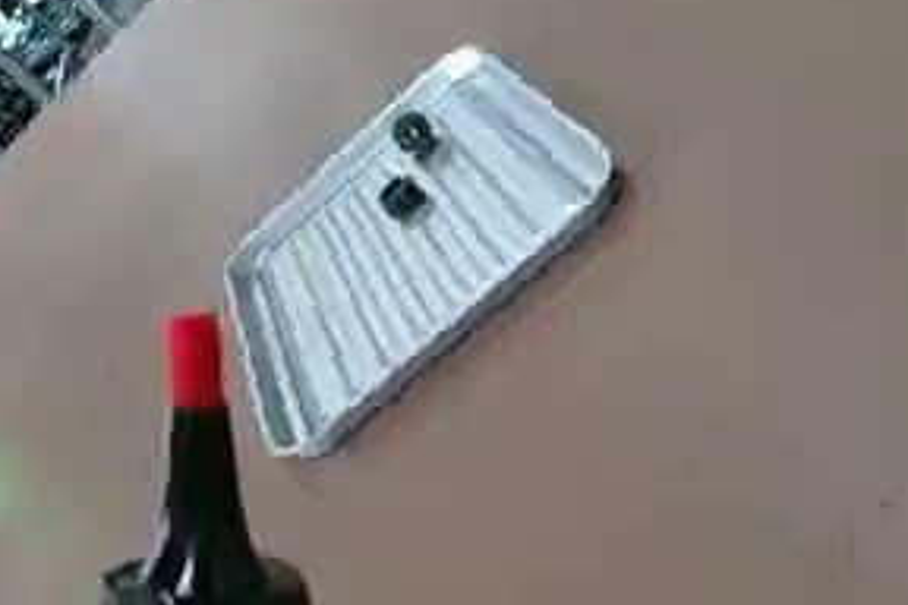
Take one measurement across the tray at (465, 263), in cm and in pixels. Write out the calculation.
True size ~ 20.0 cm
Edges: (246, 381), (553, 109)
Size in pixels = sqrt((553 - 246)**2 + (381 - 109)**2) = 410 px
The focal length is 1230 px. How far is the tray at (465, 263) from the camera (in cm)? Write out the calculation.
Depth = focal length * true size / size in pixels = 1230 * 20.0 / 410 = 60.0 cm
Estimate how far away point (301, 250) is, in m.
0.707
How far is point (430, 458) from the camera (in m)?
0.491
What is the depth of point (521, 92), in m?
0.615
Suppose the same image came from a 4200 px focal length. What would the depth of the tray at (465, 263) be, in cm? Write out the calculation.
Depth = focal length * true size / size in pixels = 4200 * 20.0 / 410 = 204.9 cm
